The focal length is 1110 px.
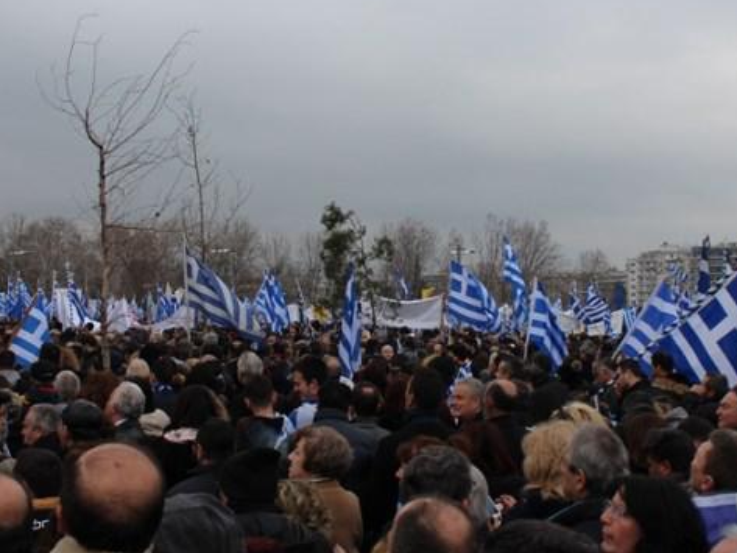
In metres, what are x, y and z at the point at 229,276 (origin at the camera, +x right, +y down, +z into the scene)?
(-8.04, -0.01, 64.89)

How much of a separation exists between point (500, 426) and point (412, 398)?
1266 mm

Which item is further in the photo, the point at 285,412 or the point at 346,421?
the point at 285,412

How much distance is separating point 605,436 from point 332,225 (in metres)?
37.4

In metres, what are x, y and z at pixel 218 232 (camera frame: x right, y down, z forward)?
(-4.85, -1.42, 36.25)

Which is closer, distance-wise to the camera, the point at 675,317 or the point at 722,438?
the point at 722,438

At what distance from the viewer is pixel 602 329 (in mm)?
33221

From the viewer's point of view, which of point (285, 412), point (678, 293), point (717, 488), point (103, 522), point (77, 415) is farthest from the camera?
point (678, 293)

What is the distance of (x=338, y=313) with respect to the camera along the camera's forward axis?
44.6 metres

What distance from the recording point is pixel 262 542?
4.69 meters

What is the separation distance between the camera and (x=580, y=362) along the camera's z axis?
17009 mm

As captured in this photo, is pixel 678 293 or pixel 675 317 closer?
pixel 675 317

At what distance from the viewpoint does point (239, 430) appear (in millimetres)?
6498

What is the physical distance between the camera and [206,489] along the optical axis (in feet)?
18.6

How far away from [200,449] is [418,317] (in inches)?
1040

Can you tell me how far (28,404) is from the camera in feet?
35.1

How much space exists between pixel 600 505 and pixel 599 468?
18cm

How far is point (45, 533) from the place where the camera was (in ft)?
17.3

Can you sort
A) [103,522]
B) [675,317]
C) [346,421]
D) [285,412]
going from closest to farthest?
[103,522] → [346,421] → [285,412] → [675,317]

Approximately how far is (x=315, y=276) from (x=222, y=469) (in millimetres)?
65557

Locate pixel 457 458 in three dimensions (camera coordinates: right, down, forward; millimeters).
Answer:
(417, 855, 5231)

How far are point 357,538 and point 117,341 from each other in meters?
18.2

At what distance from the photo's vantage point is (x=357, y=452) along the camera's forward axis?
772 cm
